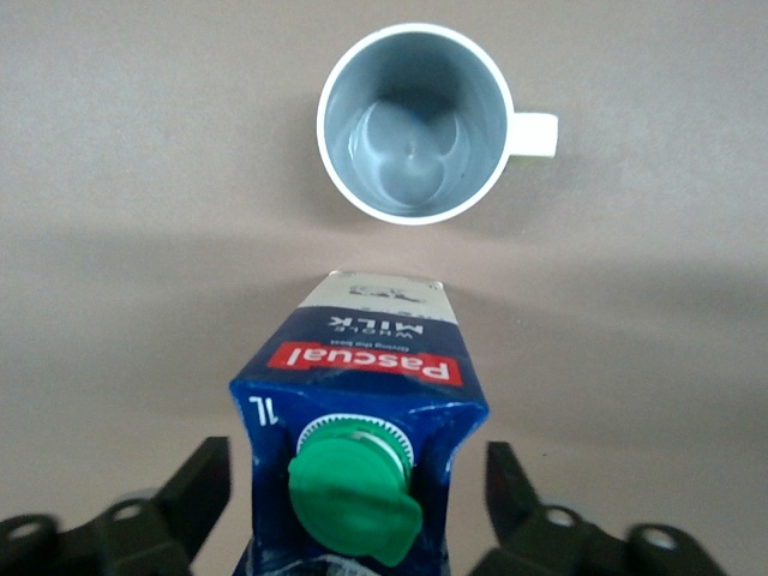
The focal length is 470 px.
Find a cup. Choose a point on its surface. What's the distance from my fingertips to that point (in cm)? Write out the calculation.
Where the fingertips would meet: at (358, 468), depth ≈ 16.4 cm
Cup: at (411, 125), depth ≈ 28.5 cm
Ahead = object depth − fingertip depth = 28.5 − 16.4 = 12.1 cm
Right of the fingertips ≈ 2.5 cm
Down from the fingertips ≈ -16.5 cm
Straight-line distance = √(ahead² + right² + down²) = √(12.1² + 2.5² + (-16.5)²) = 20.6 cm
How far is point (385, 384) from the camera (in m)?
0.139
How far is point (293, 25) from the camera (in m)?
0.278
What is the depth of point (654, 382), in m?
0.312
